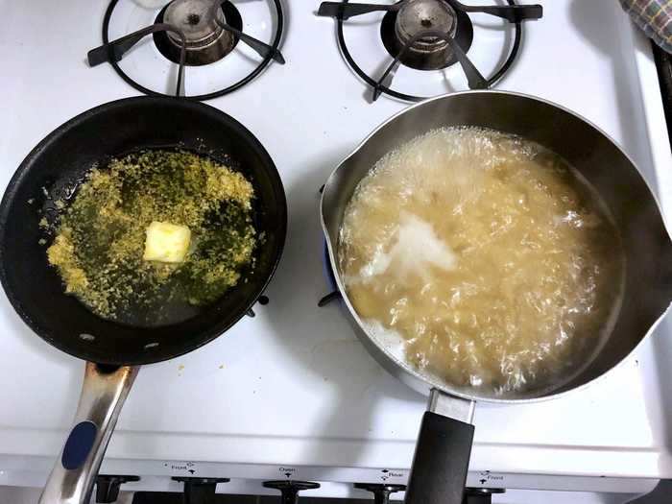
object length the stove control knob at pixel (290, 489) (mm) = 39
the blue mark on handle long side (mm) = 33
the pat of butter aperture needed (mm) = 29
the blue mark on handle grip opening (mm) = 16
the pasta in boiling water width across (mm) = 176
the blue mark on handle range from camera (mm) = 490
